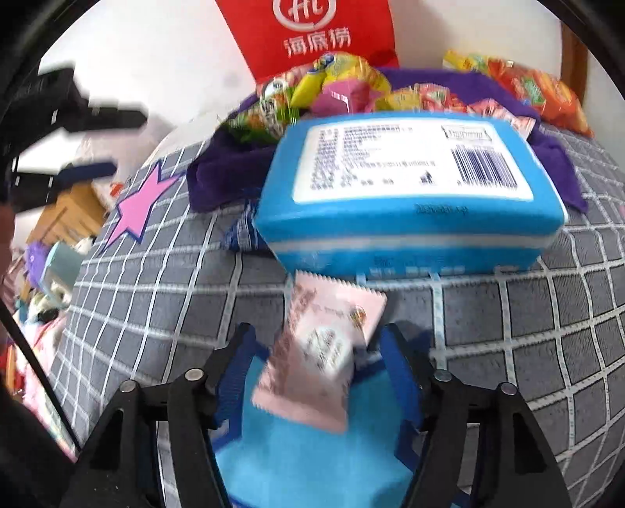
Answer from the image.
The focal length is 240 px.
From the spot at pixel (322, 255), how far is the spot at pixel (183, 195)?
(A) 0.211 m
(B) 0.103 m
A
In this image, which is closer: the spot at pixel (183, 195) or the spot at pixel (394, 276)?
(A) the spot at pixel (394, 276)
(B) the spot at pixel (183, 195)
A
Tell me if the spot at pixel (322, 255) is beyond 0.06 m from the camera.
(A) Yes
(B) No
A
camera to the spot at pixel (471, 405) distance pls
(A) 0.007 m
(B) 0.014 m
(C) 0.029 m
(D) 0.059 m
D
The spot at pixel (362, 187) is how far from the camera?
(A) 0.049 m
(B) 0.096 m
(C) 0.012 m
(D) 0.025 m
B
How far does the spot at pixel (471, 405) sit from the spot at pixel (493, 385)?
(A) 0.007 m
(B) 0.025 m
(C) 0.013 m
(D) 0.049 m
D
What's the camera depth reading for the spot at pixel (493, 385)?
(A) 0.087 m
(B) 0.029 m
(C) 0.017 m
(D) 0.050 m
A
